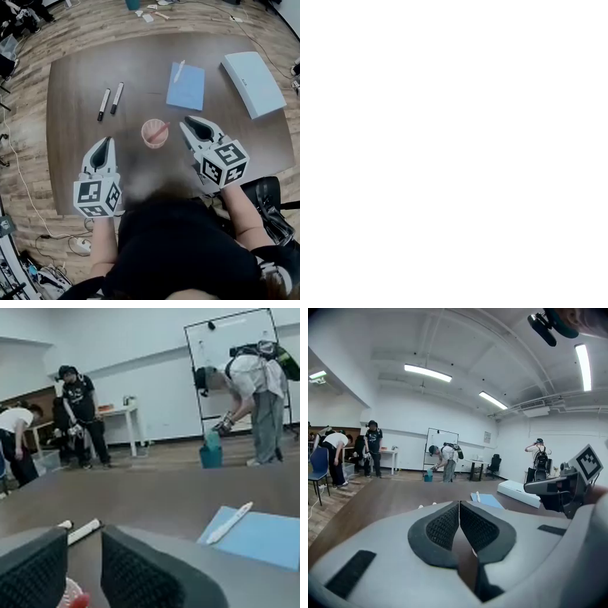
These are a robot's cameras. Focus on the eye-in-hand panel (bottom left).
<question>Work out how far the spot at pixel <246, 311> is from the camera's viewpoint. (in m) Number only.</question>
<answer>2.489</answer>
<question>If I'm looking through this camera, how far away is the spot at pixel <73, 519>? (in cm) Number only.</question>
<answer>47.4</answer>
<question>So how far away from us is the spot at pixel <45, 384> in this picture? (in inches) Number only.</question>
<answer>138.0</answer>
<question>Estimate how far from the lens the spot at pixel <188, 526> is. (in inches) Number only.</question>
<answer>16.3</answer>
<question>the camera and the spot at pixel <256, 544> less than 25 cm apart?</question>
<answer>No.</answer>
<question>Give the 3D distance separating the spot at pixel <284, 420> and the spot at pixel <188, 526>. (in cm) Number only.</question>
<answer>327.2</answer>
